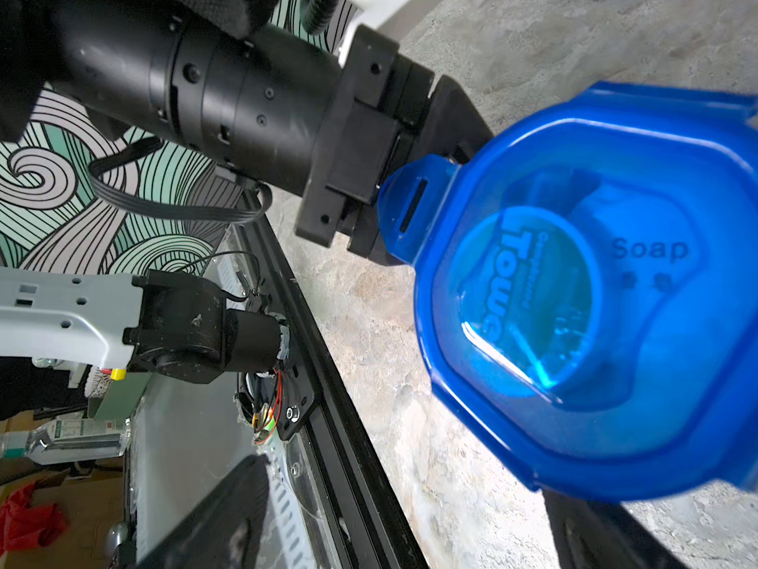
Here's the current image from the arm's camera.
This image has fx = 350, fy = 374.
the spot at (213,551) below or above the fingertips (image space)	below
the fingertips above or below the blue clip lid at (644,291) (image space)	below
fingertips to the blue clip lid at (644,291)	74 mm
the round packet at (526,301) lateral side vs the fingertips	right
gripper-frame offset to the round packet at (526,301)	right: 32 mm, up: 43 mm, forward: 13 mm
